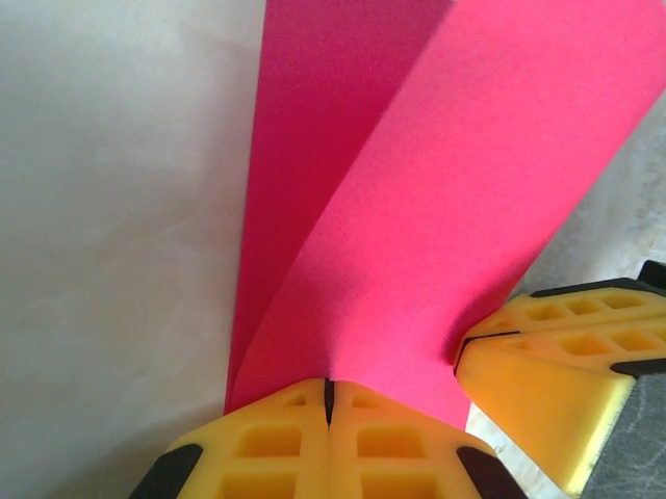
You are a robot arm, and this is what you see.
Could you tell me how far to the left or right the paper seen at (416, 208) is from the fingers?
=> 19 mm to the right to line up with the paper seen at (416, 208).
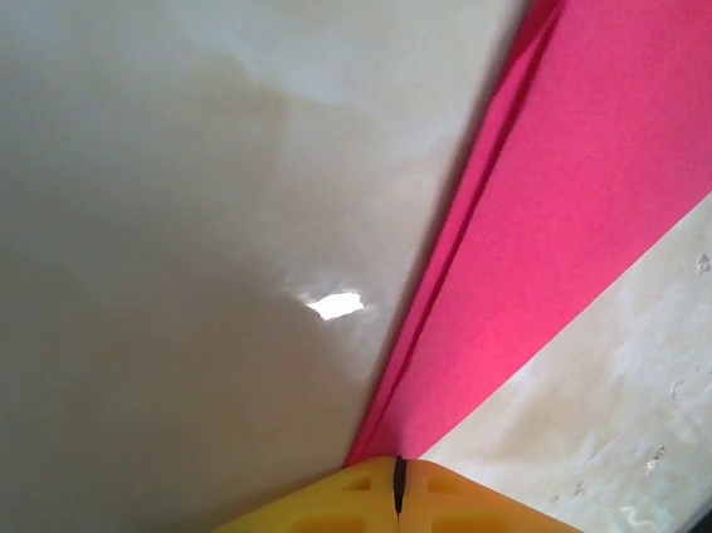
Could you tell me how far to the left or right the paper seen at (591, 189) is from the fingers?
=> 38 mm to the right to line up with the paper seen at (591, 189).
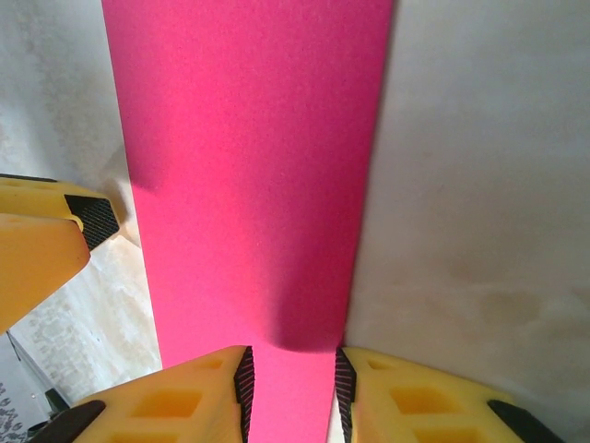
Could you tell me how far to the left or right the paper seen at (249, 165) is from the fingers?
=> 12 mm to the left to line up with the paper seen at (249, 165).
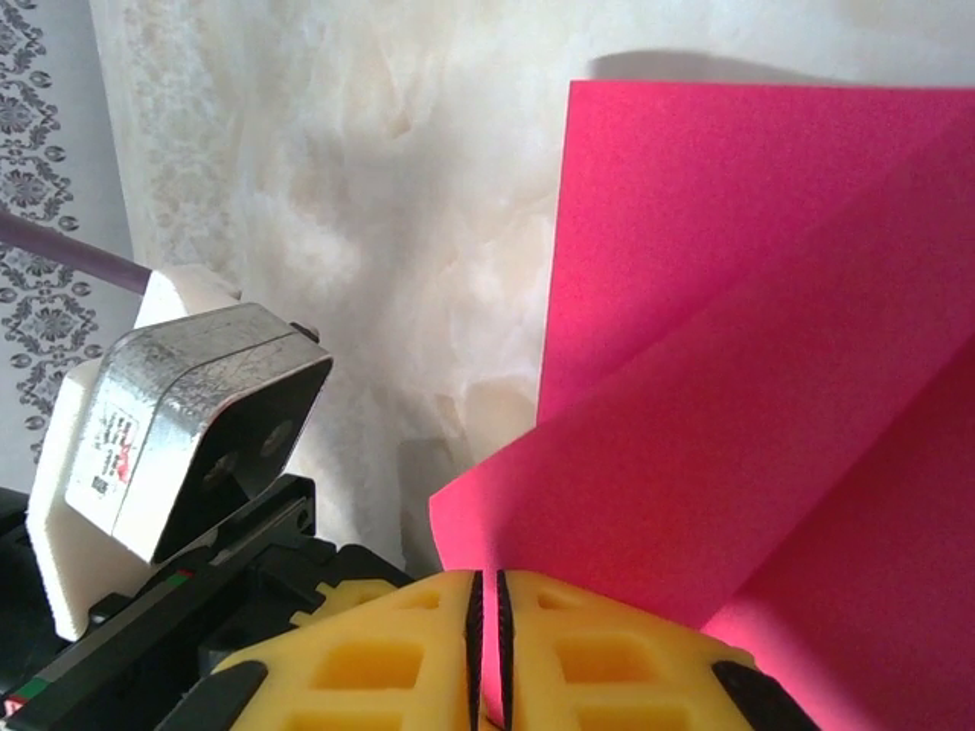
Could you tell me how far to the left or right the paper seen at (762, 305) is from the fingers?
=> 31 mm to the right to line up with the paper seen at (762, 305).
